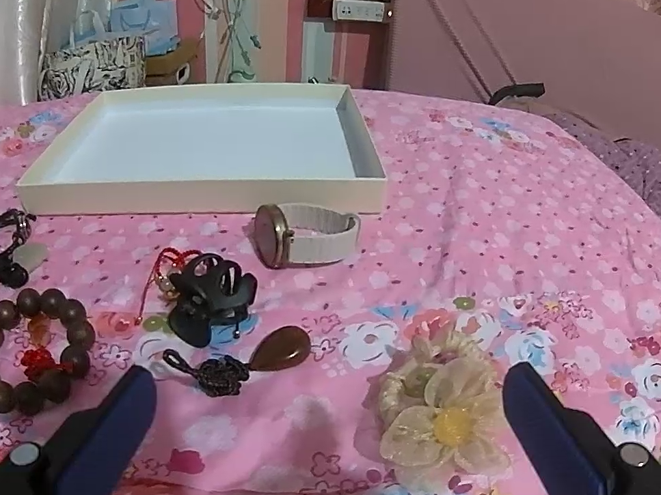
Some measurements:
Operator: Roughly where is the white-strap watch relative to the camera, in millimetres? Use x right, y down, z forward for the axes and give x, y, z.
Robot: (-35, 6, 285)
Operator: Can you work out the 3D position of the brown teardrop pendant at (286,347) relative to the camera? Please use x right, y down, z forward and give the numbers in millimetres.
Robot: (-23, 60, 235)
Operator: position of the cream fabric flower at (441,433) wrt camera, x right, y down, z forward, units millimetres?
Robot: (55, 91, 181)
